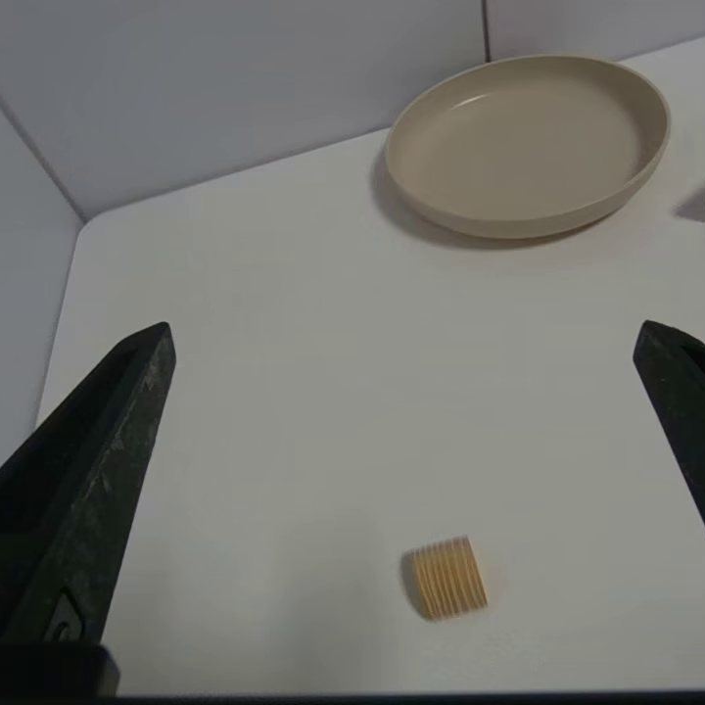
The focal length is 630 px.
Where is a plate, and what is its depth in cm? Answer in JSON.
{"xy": [525, 145], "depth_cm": 50.5}
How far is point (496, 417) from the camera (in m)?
0.37
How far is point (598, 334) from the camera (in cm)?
38.2
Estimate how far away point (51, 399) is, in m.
0.47
